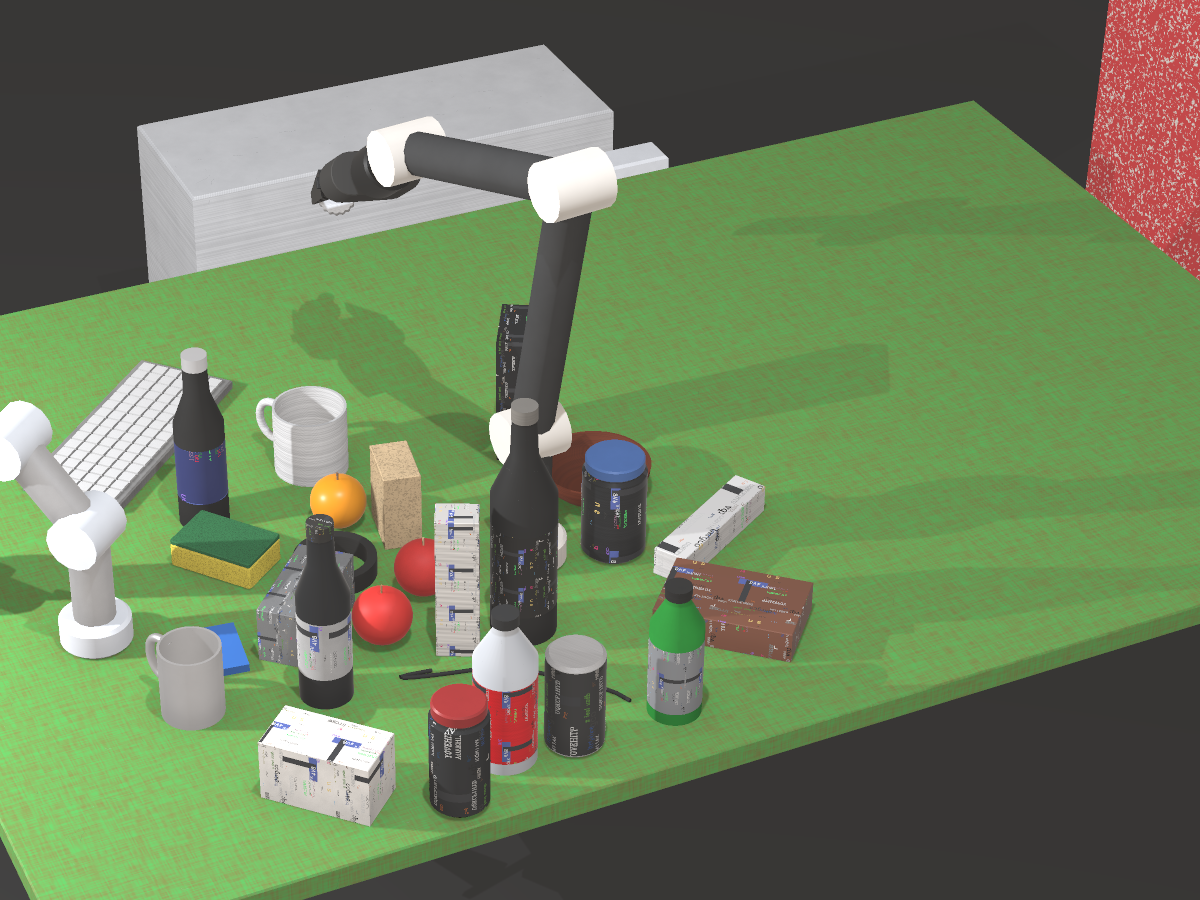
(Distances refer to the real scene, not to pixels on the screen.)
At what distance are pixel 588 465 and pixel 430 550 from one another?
0.207 metres

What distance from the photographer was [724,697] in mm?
3308

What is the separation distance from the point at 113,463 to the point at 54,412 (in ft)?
0.535

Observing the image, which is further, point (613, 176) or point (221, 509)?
point (221, 509)

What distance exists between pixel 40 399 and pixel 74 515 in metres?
0.554

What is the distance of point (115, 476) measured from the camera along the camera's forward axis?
11.852 feet

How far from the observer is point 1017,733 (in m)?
4.574

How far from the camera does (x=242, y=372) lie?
384.2cm

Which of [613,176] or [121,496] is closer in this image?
[613,176]

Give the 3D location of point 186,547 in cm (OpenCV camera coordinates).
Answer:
(-47.9, 11.3, 346.6)

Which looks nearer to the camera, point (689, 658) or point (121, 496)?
point (689, 658)

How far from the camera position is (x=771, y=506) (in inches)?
142.32

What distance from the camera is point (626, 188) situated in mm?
4262

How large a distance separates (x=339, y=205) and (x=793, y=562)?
0.716m

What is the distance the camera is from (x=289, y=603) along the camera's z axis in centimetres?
332.0

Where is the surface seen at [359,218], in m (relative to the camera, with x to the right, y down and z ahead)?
(-0.383, -0.369, 4.763)

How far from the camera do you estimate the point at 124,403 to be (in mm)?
3746
